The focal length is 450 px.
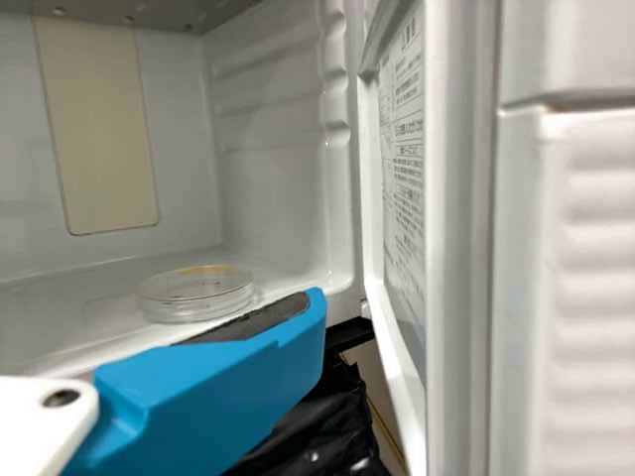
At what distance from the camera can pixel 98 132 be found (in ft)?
1.605

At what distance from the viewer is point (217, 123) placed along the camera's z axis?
1.795 ft

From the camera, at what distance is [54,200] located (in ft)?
1.560

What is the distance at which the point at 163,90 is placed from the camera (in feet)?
1.725

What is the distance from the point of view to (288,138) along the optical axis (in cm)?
43.5

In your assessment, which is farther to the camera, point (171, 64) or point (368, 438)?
point (171, 64)

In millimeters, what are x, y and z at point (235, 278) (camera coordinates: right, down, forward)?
(-79, 40, 432)

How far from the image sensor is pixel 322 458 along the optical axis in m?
0.317

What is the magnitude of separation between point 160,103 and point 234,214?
154 mm

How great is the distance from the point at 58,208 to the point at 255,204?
8.17 inches

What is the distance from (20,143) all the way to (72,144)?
0.047 meters

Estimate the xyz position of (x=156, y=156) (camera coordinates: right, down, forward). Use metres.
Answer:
(-0.191, -0.095, 0.530)

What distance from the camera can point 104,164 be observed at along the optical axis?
1.631 ft

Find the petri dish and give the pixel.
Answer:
(195,295)

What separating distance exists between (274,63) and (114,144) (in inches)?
8.08

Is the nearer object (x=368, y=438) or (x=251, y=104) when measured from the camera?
(x=368, y=438)

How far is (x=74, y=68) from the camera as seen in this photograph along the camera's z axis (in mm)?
469
